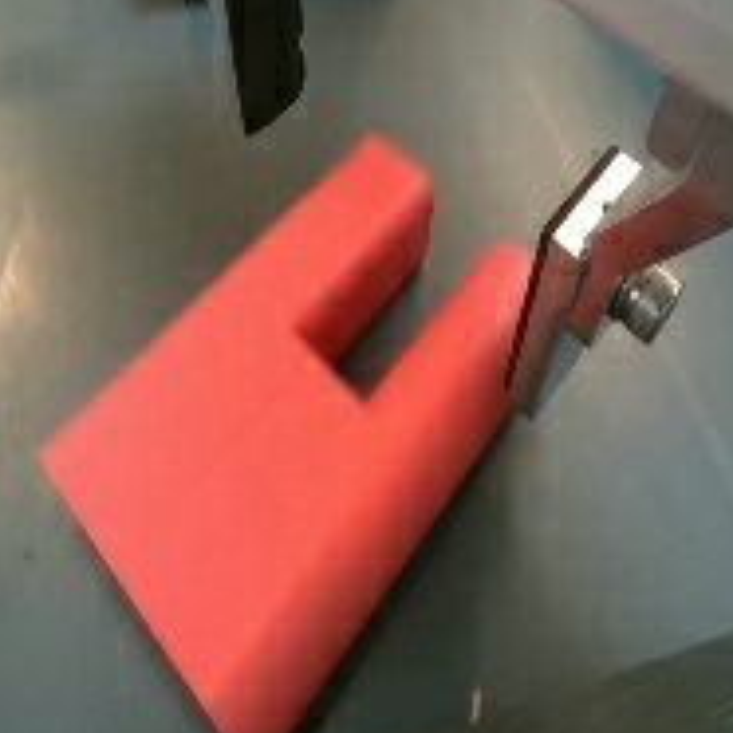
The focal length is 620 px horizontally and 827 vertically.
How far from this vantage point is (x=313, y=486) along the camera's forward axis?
116 millimetres

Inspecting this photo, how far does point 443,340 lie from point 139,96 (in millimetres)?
133

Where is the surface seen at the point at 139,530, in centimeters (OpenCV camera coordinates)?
(-4.0, 2.2, 10.8)

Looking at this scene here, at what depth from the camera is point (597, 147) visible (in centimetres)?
19.8

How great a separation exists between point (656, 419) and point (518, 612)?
54 mm

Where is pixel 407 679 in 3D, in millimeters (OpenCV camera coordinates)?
(8, 48, 126)

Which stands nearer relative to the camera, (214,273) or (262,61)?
(262,61)

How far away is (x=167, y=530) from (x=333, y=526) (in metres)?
0.03

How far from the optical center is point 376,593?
121mm

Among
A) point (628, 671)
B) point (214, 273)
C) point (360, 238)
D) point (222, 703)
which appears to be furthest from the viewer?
point (214, 273)

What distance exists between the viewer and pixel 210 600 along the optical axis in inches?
4.14

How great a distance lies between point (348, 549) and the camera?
0.374ft

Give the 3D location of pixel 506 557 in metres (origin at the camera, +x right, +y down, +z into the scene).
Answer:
(0.031, 0.032, 0.138)

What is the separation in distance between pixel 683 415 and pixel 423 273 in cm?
7.2

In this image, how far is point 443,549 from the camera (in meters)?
0.14

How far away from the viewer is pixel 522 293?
0.462ft

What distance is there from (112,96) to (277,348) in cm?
12.1

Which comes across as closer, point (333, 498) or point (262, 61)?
point (333, 498)

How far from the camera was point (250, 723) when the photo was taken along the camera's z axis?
0.341 ft

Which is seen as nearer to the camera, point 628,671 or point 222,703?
point 222,703

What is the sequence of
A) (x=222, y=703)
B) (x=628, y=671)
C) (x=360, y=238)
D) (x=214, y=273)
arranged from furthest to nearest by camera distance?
(x=214, y=273) > (x=360, y=238) > (x=628, y=671) > (x=222, y=703)

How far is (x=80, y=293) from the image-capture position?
16.7cm

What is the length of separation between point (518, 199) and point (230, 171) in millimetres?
89
